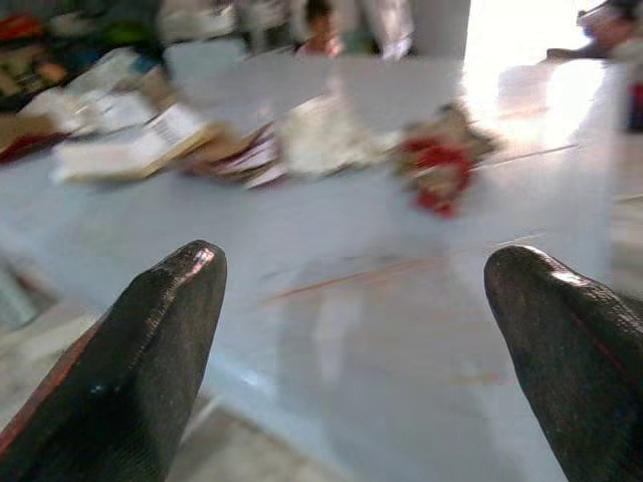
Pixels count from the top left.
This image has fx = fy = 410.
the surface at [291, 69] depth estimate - 854 mm
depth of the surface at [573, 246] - 263 mm
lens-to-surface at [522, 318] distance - 87 mm
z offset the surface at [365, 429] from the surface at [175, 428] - 107 mm
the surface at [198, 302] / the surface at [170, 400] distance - 19 mm
